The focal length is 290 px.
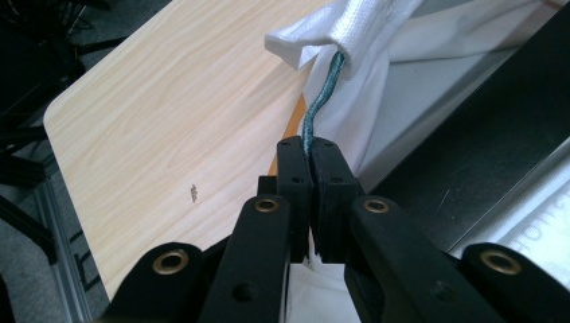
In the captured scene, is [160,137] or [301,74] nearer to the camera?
[301,74]

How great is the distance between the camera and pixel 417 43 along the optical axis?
0.22 m

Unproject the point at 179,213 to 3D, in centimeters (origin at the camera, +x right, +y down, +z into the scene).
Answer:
(-9.1, 4.5, 25.3)

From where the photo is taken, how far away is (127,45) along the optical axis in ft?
1.11

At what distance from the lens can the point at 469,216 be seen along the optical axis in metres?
0.15

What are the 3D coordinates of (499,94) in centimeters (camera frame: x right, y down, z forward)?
(11.8, -3.6, 15.8)

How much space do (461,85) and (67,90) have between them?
0.41 metres

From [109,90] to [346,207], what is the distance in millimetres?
331

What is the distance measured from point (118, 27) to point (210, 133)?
4.658ft

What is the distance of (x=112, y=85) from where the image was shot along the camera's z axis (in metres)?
0.32

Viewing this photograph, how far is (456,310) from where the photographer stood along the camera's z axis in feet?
0.15

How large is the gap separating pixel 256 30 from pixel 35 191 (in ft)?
4.27

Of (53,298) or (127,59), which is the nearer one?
(127,59)

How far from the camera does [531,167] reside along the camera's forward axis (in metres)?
0.15

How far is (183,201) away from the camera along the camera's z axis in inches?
10.07

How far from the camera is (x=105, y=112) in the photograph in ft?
1.03

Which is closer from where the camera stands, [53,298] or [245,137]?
[245,137]

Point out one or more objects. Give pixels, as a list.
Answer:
- green drawstring (319, 101)
